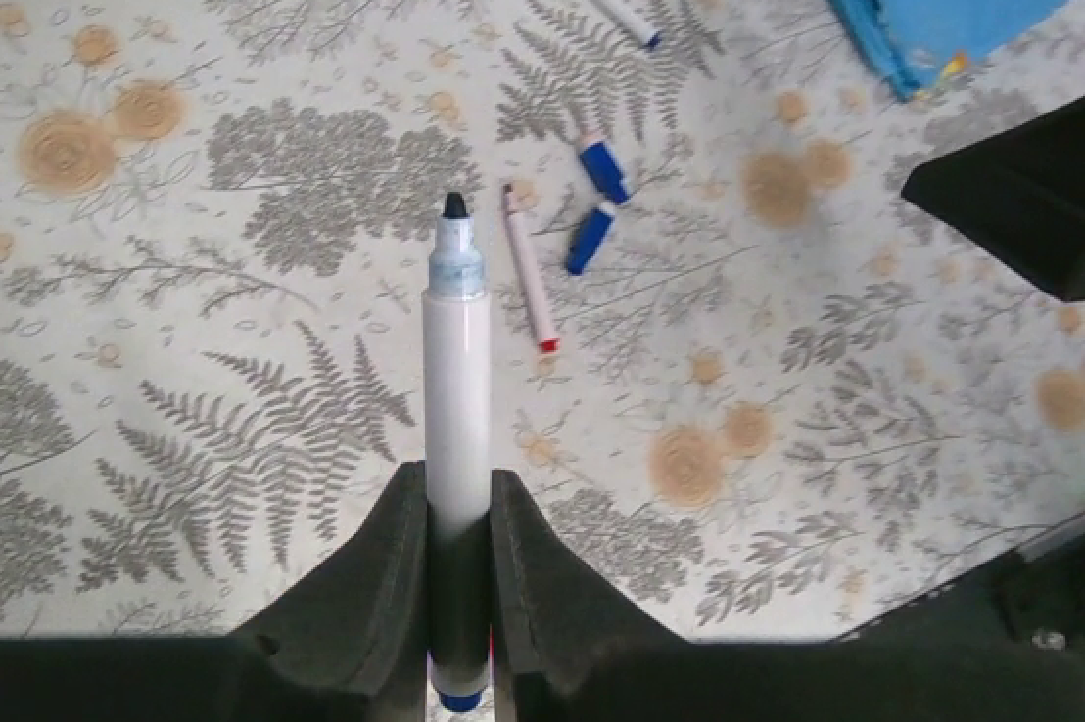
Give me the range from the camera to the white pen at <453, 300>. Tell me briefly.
The camera sees the white pen at <453, 300> at a depth of 10.6 cm.
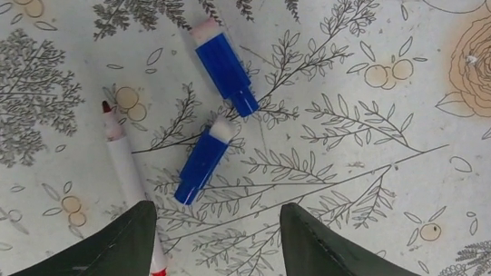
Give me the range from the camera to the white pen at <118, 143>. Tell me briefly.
The camera sees the white pen at <118, 143> at a depth of 17.1 cm.
